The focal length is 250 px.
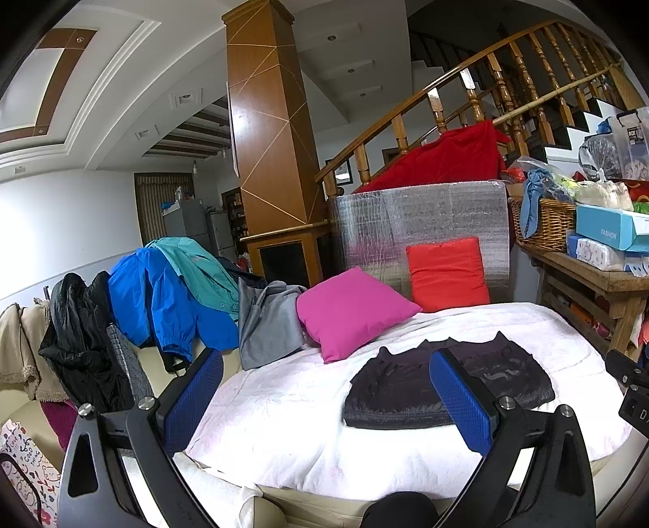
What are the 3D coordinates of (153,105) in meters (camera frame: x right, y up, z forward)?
(-2.032, 2.054, 1.878)

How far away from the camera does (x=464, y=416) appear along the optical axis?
7.3 cm

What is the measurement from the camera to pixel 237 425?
0.584m

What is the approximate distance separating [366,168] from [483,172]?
67.4 cm

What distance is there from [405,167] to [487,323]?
35.10 inches

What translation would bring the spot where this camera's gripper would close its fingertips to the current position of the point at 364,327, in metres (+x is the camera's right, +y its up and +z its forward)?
(0.139, -0.131, 0.717)

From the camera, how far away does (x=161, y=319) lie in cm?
61.2

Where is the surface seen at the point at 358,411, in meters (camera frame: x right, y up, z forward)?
(0.076, -0.299, 0.507)

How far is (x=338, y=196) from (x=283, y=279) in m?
0.565

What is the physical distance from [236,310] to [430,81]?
4468mm

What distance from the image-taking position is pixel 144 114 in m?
1.938

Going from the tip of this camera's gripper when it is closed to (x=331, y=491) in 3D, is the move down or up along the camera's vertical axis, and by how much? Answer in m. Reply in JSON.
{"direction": "down", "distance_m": 0.399}

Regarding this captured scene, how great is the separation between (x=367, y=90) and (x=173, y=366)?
4.435m

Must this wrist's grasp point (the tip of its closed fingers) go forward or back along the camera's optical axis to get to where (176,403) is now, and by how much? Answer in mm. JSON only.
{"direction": "back", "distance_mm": 60}

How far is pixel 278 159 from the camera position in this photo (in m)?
1.206

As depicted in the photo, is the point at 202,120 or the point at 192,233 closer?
the point at 202,120

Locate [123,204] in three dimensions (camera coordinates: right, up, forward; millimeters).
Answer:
(-3472, 1296, 3123)

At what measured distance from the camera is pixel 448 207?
1179 millimetres

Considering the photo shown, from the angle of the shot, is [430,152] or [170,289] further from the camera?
[430,152]

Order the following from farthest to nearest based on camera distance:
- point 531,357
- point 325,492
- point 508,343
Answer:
point 508,343, point 531,357, point 325,492

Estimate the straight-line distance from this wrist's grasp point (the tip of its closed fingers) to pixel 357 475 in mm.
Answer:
454

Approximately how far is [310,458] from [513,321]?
87.6cm

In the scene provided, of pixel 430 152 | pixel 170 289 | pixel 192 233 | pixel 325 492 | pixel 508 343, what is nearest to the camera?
pixel 325 492

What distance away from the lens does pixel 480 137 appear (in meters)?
1.000

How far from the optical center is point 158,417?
0.061 metres

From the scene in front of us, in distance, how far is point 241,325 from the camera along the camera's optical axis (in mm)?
930

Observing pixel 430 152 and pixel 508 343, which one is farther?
pixel 430 152
